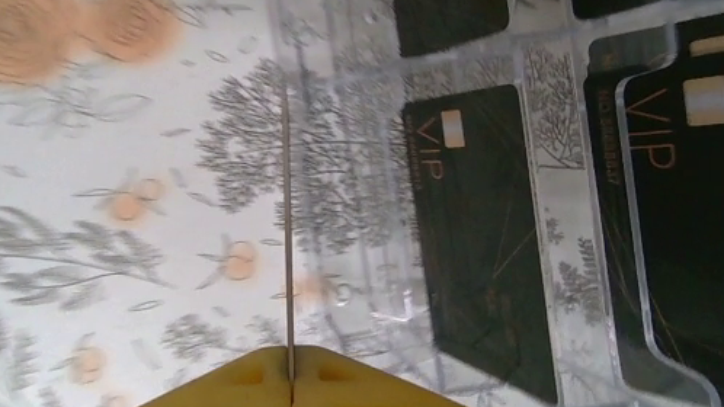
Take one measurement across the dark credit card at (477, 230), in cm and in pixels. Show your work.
Real span ≈ 8.3 cm
Edge pixels: (459, 94), (497, 377)
Span in the image = sqrt((497 - 459)^2 + (377 - 94)^2) = 286 px
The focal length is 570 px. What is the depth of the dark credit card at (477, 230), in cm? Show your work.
Distance from the camera = focal length * real span / span in the image = 570 * 8.3 / 286 = 16.5 cm
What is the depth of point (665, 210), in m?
0.132
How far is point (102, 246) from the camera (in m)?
0.213
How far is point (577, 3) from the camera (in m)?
0.145
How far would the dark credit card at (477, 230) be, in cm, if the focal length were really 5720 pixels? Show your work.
Distance from the camera = focal length * real span / span in the image = 5720 * 8.3 / 286 = 166.0 cm
